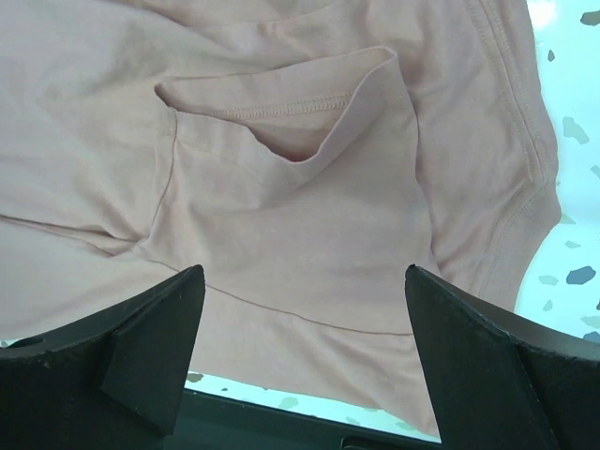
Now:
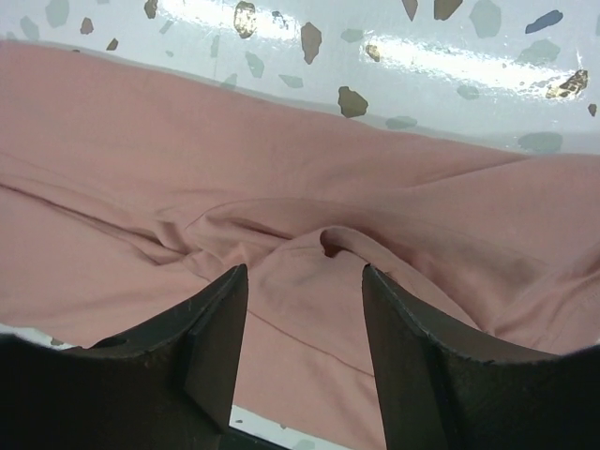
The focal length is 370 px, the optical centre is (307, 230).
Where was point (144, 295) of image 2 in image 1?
[110, 288]
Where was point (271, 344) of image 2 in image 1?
[235, 313]
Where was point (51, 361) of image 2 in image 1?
on the gripper
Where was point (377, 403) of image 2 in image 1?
[345, 352]
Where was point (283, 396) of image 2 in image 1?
[259, 360]
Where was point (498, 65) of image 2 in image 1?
out of view
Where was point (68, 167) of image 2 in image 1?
[7, 177]
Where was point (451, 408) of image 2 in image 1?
on the gripper
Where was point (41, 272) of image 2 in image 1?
[11, 283]
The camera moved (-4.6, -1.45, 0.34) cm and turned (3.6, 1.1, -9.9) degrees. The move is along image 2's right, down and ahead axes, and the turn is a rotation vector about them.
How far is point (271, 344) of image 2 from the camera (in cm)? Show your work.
Same point in image 1: (235, 313)
Lens distortion: small
Without the rotation = (235, 313) rotated by (-3.6, -1.1, 9.9) degrees = (211, 323)
Disparity in x = 211 − 271 = -60 px
Pixels from centre = 211 − 307 = -96 px
Depth = (focal length × move right − pixels from centre × move ahead) ÷ disparity = (370 × (-4.6) − (-96) × 0.34) ÷ (-60) = (-1702 − (-32.64)) ÷ (-60) = -1669.36 ÷ (-60) = 27.8 cm
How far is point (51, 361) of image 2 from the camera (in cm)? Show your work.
Same point in image 1: it moves with the camera, so can't triangulate
Depth ≈ 4.0 cm
